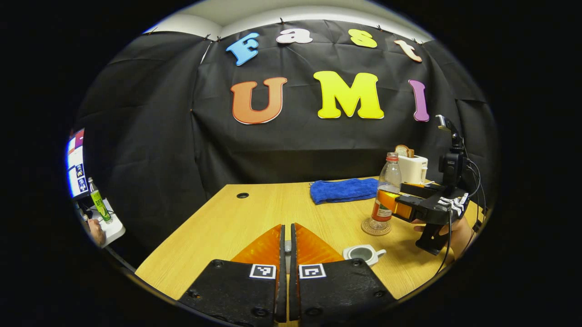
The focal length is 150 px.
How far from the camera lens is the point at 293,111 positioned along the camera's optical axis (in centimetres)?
63.6

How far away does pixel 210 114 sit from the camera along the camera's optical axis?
652mm

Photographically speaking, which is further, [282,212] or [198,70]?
[198,70]

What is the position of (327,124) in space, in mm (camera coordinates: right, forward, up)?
(170, 626, 212)

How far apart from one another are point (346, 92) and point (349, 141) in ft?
0.917

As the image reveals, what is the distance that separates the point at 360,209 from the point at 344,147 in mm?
340

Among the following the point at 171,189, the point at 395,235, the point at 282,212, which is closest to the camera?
the point at 395,235

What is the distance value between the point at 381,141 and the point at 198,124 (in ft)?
3.248

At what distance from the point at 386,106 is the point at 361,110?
159mm

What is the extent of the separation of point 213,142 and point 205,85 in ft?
1.384

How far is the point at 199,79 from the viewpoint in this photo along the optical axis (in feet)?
2.003

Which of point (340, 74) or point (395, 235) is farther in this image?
point (340, 74)

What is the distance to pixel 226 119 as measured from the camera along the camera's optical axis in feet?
2.163

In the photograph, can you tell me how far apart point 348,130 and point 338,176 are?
25.7cm

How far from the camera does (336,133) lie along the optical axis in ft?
2.053

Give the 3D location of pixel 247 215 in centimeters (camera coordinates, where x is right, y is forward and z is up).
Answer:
(-13.2, 40.6, -17.5)

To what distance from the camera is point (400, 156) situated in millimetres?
505

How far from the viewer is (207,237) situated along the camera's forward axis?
276 mm

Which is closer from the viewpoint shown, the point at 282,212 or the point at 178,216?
the point at 282,212

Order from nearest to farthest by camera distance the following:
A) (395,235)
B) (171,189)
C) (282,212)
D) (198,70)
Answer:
(395,235), (282,212), (171,189), (198,70)

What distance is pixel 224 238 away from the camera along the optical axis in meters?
0.283

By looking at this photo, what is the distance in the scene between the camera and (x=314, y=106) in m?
0.622

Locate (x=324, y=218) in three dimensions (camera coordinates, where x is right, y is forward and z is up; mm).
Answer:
(100, 382, -175)
